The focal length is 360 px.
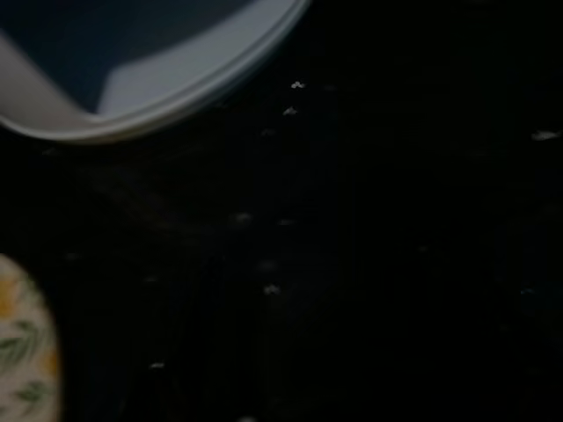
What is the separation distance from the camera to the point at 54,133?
207 millimetres

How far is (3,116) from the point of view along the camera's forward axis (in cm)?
21.4

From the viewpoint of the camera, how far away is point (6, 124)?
0.215 metres
